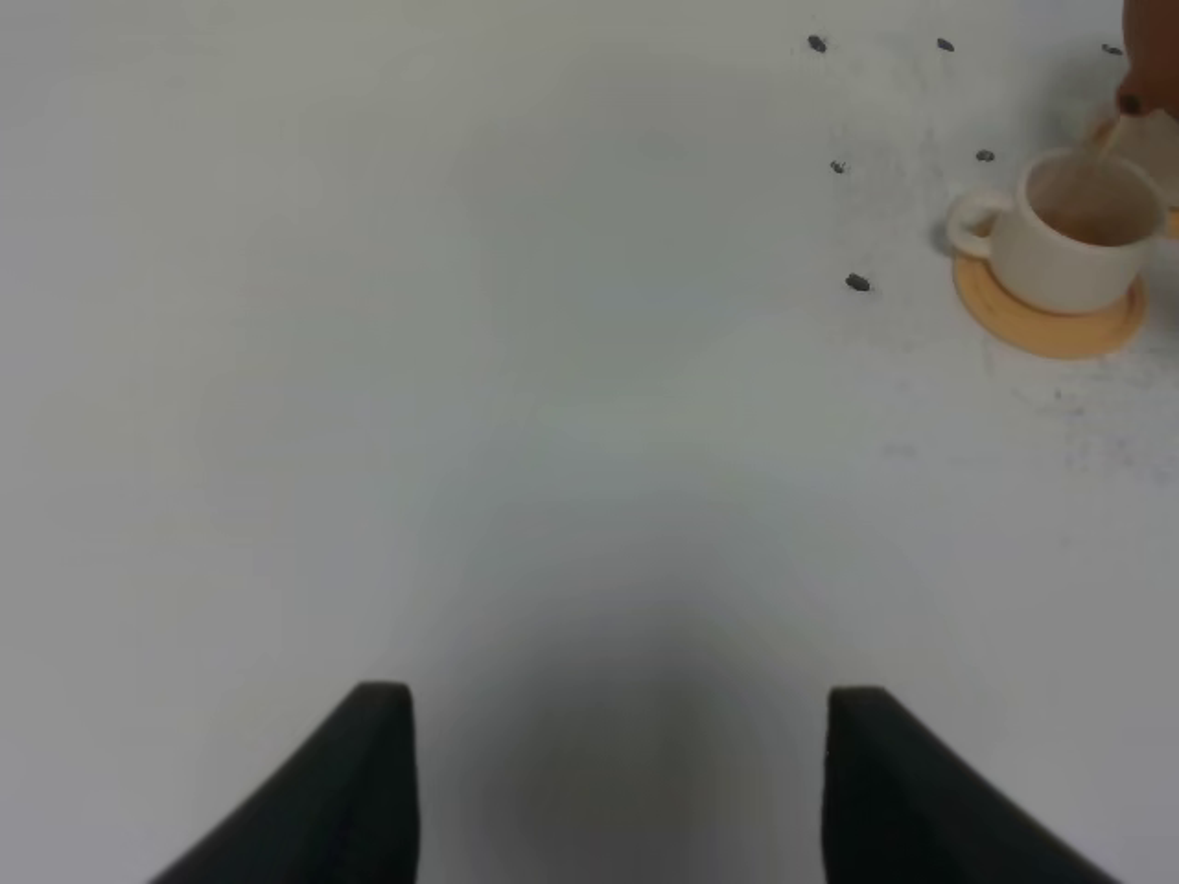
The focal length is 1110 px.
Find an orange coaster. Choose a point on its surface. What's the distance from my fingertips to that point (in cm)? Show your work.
Where the fingertips would meet: pixel (630, 721), depth ≈ 12.4 cm
Orange coaster: pixel (1050, 319), depth ≈ 42.6 cm
Ahead = object depth - fingertip depth = 42.6 - 12.4 = 30.2 cm
Right of the fingertips ≈ 16.7 cm
Down from the fingertips ≈ -7.9 cm
Distance = √(ahead² + right² + down²) = √(30.2² + 16.7² + (-7.9)²) = 35.4 cm
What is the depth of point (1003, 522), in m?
0.384
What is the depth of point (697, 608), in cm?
36.0
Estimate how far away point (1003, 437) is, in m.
0.403
